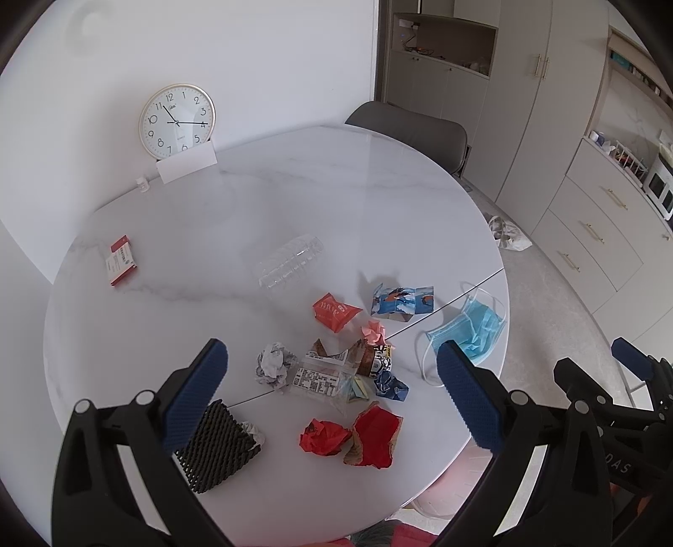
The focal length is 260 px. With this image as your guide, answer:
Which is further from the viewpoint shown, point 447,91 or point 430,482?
point 447,91

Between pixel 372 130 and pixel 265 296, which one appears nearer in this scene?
pixel 265 296

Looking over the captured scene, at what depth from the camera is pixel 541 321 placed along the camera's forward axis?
3.767 feet

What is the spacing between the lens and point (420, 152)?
729 millimetres

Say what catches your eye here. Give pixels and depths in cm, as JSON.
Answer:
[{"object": "mask", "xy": [471, 333], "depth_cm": 35.4}, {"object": "table", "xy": [274, 202], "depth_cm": 57.2}]

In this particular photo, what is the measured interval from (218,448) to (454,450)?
0.321 meters

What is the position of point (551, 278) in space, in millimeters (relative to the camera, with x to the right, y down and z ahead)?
(1529, 28, 1322)

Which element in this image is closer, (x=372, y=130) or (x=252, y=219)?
(x=252, y=219)

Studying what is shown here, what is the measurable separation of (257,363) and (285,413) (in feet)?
0.285

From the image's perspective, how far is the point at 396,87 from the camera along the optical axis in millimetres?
2053

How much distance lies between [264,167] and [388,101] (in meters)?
2.364

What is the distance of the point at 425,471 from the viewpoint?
260 mm

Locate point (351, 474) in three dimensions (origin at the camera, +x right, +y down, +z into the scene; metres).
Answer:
(0.026, 0.263, 0.265)

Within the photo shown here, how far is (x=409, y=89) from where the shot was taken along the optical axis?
6.319 ft

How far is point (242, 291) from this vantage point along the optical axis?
1.419 feet

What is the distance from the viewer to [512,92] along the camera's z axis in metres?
1.071

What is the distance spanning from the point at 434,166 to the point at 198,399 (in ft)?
2.595

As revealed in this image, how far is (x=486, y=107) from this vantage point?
52.57 inches
